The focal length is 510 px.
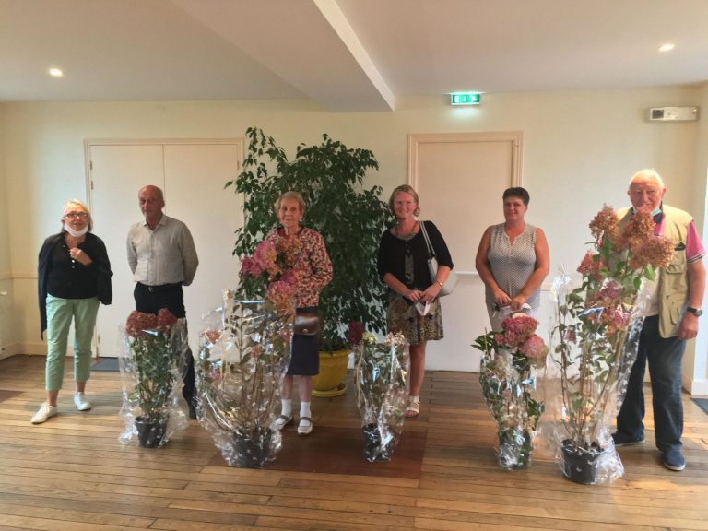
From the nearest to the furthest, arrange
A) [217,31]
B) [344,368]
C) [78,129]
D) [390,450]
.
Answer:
[217,31]
[390,450]
[344,368]
[78,129]

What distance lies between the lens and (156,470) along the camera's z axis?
264 centimetres

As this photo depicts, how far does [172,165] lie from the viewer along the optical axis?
174 inches

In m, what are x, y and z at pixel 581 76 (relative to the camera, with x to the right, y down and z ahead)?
(1.56, -1.30, 3.54)

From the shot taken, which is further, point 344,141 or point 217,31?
point 344,141

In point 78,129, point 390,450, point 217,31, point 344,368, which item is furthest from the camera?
point 78,129

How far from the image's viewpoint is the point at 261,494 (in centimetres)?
242

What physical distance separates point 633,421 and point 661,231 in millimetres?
1090

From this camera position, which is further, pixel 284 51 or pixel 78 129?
pixel 78 129

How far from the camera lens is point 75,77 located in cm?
365

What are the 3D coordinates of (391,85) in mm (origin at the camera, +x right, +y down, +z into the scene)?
(276, -1331, 3797)

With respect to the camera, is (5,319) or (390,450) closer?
(390,450)

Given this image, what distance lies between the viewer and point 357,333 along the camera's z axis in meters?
2.75

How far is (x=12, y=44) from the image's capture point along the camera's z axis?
2938 millimetres

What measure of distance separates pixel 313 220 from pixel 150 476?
187 centimetres

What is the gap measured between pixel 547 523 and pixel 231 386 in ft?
5.08

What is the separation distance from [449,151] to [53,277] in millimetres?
2979

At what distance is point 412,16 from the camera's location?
2.46 m

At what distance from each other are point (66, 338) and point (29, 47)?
1.79m

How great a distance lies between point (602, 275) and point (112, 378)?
3680 millimetres

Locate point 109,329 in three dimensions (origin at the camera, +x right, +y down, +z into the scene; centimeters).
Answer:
(-221, 58, 464)

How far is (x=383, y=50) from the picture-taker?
9.77 ft

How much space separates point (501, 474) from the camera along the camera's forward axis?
8.48 feet
